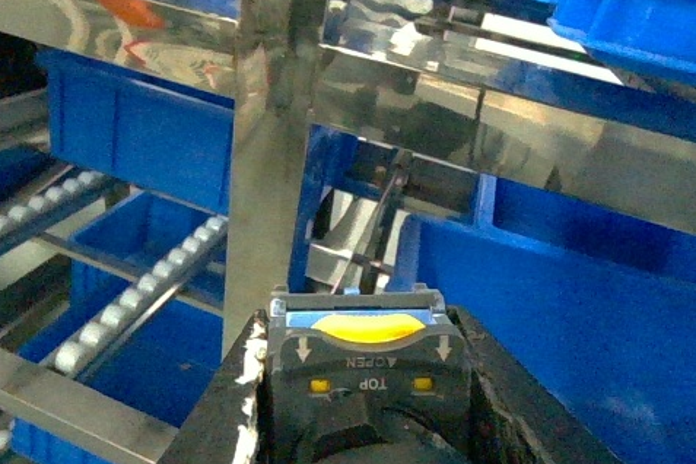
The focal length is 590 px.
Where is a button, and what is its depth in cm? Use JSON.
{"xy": [353, 329], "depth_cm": 8.6}
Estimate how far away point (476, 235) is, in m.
0.584
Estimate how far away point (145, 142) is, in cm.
87.7
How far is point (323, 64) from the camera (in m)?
0.242
